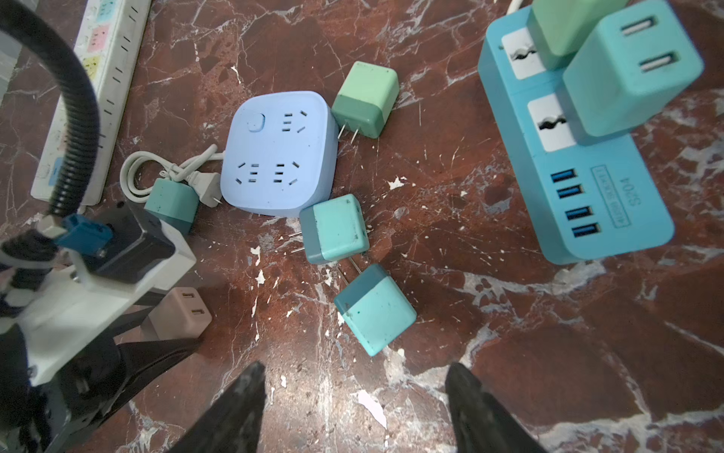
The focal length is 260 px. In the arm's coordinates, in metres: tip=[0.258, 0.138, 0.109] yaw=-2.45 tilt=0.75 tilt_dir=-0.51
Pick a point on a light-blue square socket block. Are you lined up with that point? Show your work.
Light-blue square socket block: pixel (375, 308)
Where the gripper would land if it went straight down: (387, 337)
Gap right in the image ≈ -0.007 m
Gap up in the image ≈ 0.016 m
Image right, in the arm's axes = (cos(yaw), sin(yaw)) = (cos(-2.45), sin(-2.45)) = (-0.770, -0.638)
Image up, in the arm's axes = (-sin(yaw), cos(yaw)) = (0.638, -0.770)
Move = gap right × image right + gap up × image up = -0.007 × (-0.770, -0.638) + 0.016 × (0.638, -0.770) = (0.016, -0.008) m
Target = tip + move = (0.258, 0.138) + (0.016, -0.008) = (0.274, 0.130) m
Distance to move = √(0.016² + (-0.008)²) = 0.018 m
Lined up (within 0.02 m)? 0.018 < 0.02, so yes
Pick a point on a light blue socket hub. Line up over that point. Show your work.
Light blue socket hub: pixel (619, 87)
Where the gripper would land if it went straight down: (387, 337)
Gap right in the image ≈ 0.115 m
Gap up in the image ≈ 0.109 m
Image right, in the arm's axes = (cos(yaw), sin(yaw)) = (cos(-2.45), sin(-2.45)) = (-0.770, -0.638)
Image up, in the arm's axes = (-sin(yaw), cos(yaw)) = (0.638, -0.770)
Move = gap right × image right + gap up × image up = 0.115 × (-0.770, -0.638) + 0.109 × (0.638, -0.770) = (-0.019, -0.157) m
Target = tip + move = (0.258, 0.138) + (-0.019, -0.157) = (0.239, -0.019) m
Distance to move = √((-0.019)² + (-0.157)²) = 0.158 m
Lined up before the move (within 0.02 m)? 0.158 ≥ 0.02, so no
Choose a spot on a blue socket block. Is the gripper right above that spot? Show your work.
Blue socket block: pixel (333, 221)
Where the gripper would land if it went straight down: (387, 337)
Gap right in the image ≈ -0.038 m
Gap up in the image ≈ 0.075 m
Image right, in the arm's axes = (cos(yaw), sin(yaw)) = (cos(-2.45), sin(-2.45)) = (-0.770, -0.638)
Image up, in the arm's axes = (-sin(yaw), cos(yaw)) = (0.638, -0.770)
Move = gap right × image right + gap up × image up = -0.038 × (-0.770, -0.638) + 0.075 × (0.638, -0.770) = (0.077, -0.034) m
Target = tip + move = (0.258, 0.138) + (0.077, -0.034) = (0.335, 0.104) m
Distance to move = √(0.077² + (-0.034)²) = 0.084 m
Lined up (within 0.02 m)? 0.084 ≥ 0.02, so no
